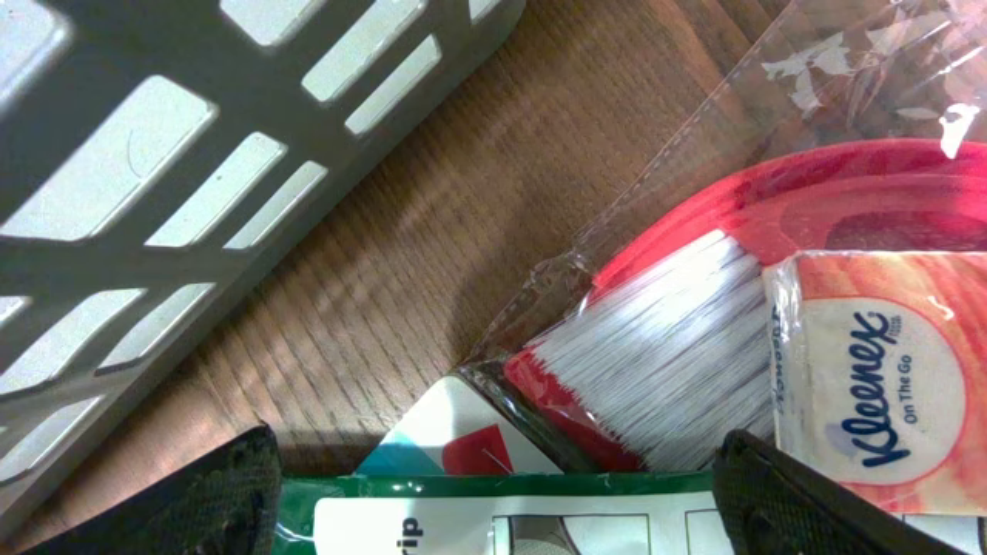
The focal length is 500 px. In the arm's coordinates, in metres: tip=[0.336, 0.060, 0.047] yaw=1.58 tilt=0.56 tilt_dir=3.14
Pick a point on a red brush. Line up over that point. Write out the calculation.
Red brush: at (642, 375)
Where the gripper would land: (494, 409)
Error right in the image ≈ 0.042 m
Error up in the image ≈ 0.012 m
Image right, in the arm's axes = (cos(yaw), sin(yaw)) = (cos(1.58), sin(1.58)) = (-0.009, 1.000)
Image up, in the arm's axes = (-sin(yaw), cos(yaw)) = (-1.000, -0.009)
Move = error right × image right + error up × image up = 0.042 × (-0.009, 1.000) + 0.012 × (-1.000, -0.009) = (-0.012, 0.042) m
Goal = tip + move = (0.336, 0.060) + (-0.012, 0.042) = (0.324, 0.102) m
Distance to move = √((-0.012)² + 0.042²) = 0.044 m
Lined up before moving (within 0.02 m)? 0.044 ≥ 0.02, so no
